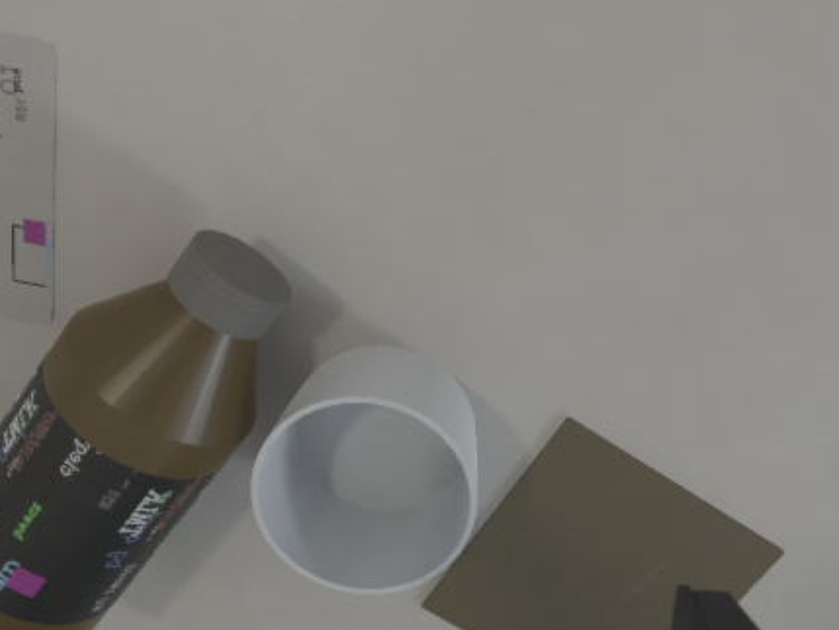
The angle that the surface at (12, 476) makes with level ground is 31 deg.
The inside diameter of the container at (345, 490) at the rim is 0.060 m.
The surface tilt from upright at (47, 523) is 90 deg.
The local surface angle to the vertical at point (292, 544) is 2 deg.
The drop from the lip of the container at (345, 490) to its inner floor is 0.040 m.
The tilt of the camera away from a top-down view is 20 deg.
